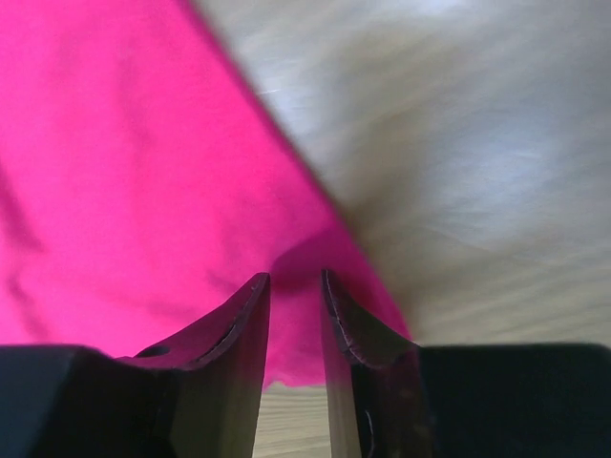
Q: Need depth of the surface at (198, 441) from the camera. I need it in centimeters. Format: JSON
A: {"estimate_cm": 6.2}
Q: I want to know how far the surface at (118, 95) is from the surface at (240, 356). I need it in centimeters. Format: JSON
A: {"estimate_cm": 10.9}
Q: Which of these two is further from the camera: the surface at (263, 269), the surface at (520, 202)? Format: JSON
A: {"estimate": "surface at (263, 269)"}
Q: Please tell me whether the surface at (596, 293) or the surface at (240, 356) is farther from the camera. Format: JSON
A: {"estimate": "surface at (596, 293)"}
Q: Distance of the surface at (263, 269) relative to the surface at (586, 326)? I need it in centimeters. Format: JSON
A: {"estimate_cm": 12.4}
Q: Could you tell me how far apart the surface at (198, 441) and the surface at (520, 202) really are? I need it in centimeters. Format: JSON
A: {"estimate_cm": 11.7}
Q: Can you tell how far the surface at (586, 326) is from the camera? I need it in centimeters. Format: JSON
A: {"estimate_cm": 13.6}
